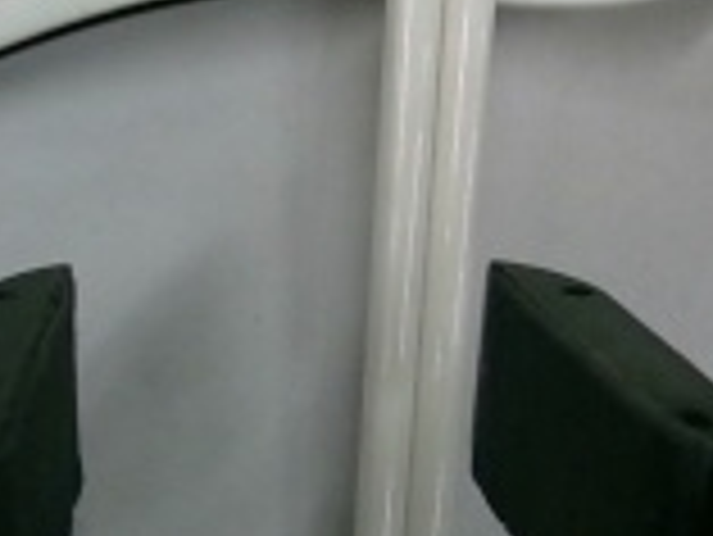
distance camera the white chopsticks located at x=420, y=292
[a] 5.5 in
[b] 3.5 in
[a] 5.5 in
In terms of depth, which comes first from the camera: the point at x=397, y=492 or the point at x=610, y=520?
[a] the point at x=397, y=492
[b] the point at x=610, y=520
[b] the point at x=610, y=520
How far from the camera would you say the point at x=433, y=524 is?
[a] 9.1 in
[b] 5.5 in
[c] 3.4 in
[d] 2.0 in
[b] 5.5 in
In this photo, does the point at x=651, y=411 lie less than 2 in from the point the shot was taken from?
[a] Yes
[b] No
[b] No
